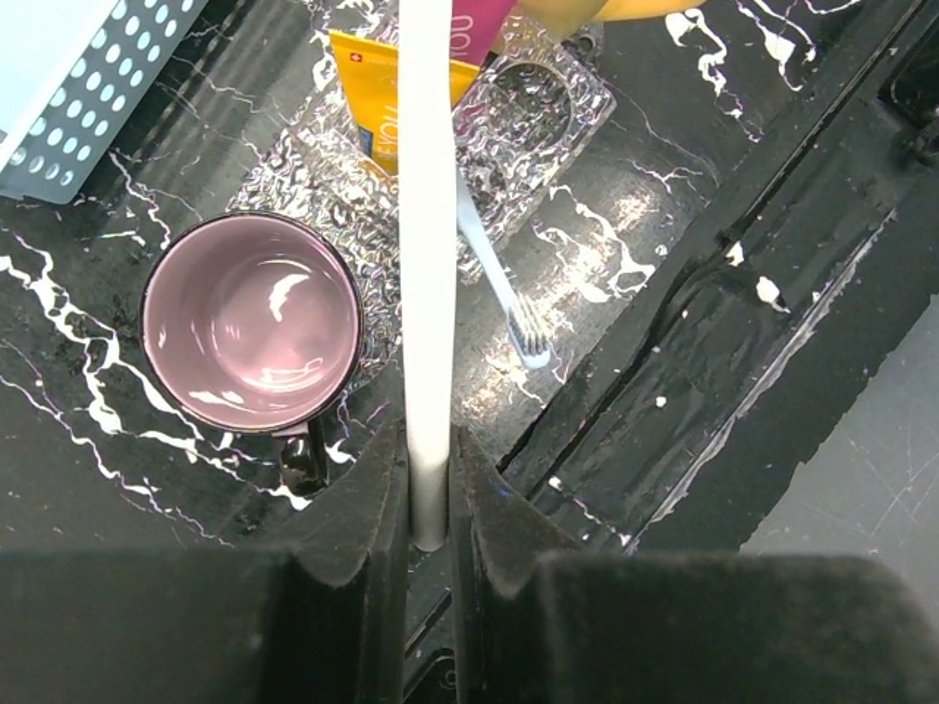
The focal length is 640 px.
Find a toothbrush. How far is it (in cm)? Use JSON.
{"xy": [525, 326], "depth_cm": 20.0}
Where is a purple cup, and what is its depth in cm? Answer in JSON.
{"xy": [254, 316], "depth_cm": 33.3}
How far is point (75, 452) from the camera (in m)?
0.34
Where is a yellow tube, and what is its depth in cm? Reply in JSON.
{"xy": [366, 59], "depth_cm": 19.9}
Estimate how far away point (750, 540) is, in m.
0.38
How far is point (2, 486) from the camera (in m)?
0.33
